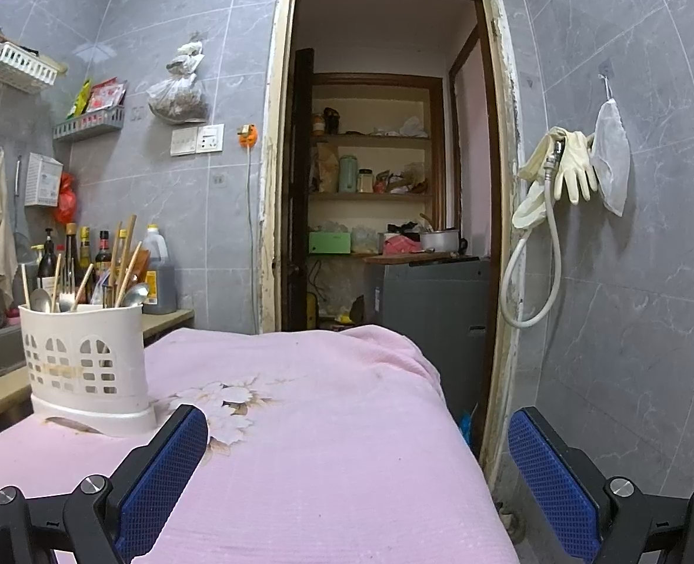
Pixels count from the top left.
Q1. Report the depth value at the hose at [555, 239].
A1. I'd estimate 32.7 in.

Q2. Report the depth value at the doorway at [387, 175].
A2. I'd estimate 90.0 in.

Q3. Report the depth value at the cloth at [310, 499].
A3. I'd estimate 9.1 in.

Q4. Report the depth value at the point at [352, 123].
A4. I'd estimate 89.6 in.

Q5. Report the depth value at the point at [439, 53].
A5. I'd estimate 81.4 in.

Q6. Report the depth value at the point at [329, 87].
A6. I'd estimate 86.0 in.

